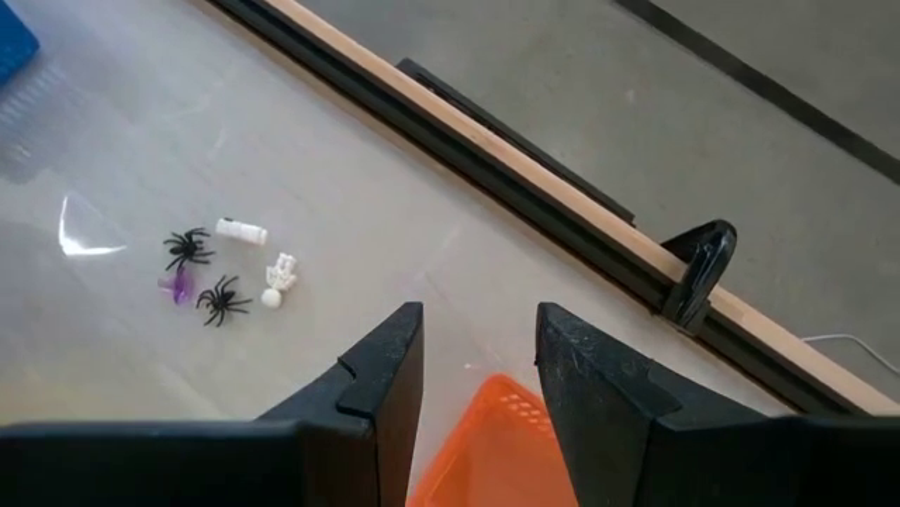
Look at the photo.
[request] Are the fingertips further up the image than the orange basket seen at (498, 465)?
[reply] yes
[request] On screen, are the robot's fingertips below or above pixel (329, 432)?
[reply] above
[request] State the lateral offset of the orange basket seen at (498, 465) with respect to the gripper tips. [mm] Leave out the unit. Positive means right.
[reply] +20
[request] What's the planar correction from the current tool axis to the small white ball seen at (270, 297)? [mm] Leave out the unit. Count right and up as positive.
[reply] [-125, -76]
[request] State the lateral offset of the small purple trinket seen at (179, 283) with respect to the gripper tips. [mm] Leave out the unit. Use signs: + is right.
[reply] -186
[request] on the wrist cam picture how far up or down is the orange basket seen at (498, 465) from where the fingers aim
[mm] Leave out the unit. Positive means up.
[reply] -163
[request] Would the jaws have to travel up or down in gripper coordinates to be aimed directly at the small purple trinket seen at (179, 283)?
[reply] down
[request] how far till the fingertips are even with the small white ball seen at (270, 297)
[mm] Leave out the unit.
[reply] 170
